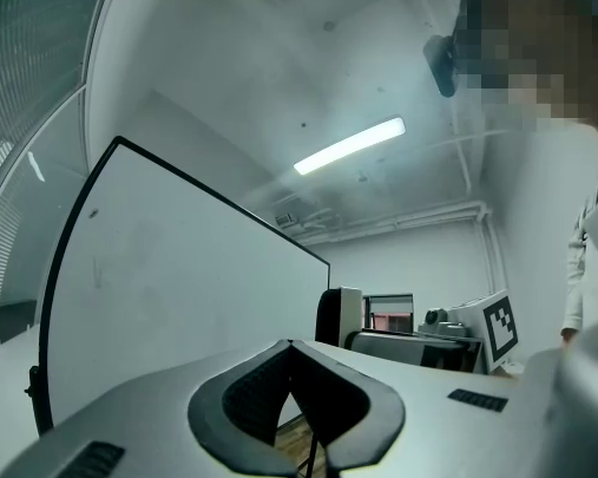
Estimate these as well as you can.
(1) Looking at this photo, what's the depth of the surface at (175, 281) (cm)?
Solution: 40 cm
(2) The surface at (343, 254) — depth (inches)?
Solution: 134 in
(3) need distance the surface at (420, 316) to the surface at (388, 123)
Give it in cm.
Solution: 251 cm
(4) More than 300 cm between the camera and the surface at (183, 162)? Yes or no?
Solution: no
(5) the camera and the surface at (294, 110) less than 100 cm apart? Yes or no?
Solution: no
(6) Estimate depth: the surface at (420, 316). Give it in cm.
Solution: 222 cm
